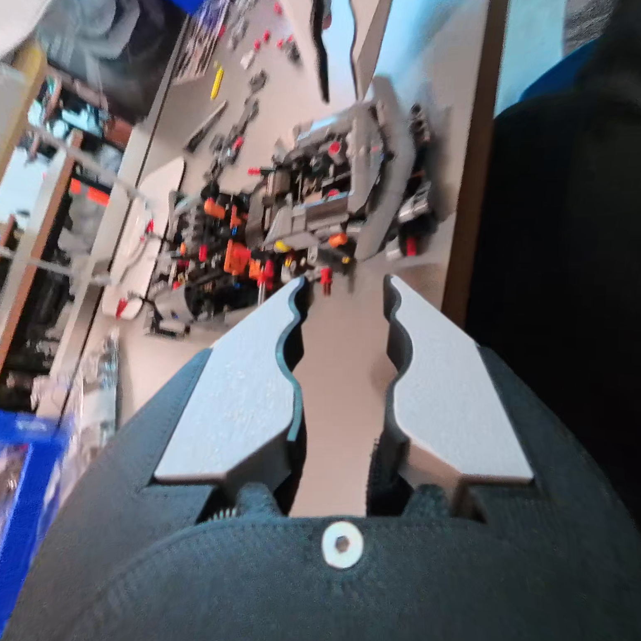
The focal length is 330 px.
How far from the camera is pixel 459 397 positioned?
7.6 centimetres

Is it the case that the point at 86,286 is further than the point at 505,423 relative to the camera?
Yes

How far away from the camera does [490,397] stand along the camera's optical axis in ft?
0.25

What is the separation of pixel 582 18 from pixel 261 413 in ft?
4.39

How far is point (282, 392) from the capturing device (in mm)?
81

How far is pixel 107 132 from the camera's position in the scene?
3818 millimetres

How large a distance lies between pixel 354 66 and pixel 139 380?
14.13 inches

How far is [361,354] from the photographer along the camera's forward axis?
7.21 inches

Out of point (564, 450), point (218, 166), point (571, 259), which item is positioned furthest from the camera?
point (218, 166)

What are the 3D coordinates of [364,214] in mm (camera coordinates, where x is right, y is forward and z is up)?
(23, 162, 52)

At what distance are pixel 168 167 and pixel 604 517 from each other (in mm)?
568

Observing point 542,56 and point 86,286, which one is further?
point 542,56

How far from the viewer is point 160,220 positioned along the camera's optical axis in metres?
0.46

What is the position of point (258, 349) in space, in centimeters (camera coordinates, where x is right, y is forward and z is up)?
(-1.7, 9.4, -0.8)

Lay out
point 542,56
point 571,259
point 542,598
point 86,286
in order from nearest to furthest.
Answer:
point 542,598, point 571,259, point 86,286, point 542,56

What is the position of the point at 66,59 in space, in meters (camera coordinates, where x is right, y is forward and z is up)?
(-0.419, 0.582, 0.435)

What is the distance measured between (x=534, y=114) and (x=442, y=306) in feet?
0.38

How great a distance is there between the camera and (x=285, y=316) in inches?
4.20

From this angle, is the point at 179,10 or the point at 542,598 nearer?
the point at 542,598

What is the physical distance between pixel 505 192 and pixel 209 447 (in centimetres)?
17.5

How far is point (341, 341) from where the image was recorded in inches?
7.72

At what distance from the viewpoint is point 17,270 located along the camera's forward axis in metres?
1.69

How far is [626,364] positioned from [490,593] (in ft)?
0.43
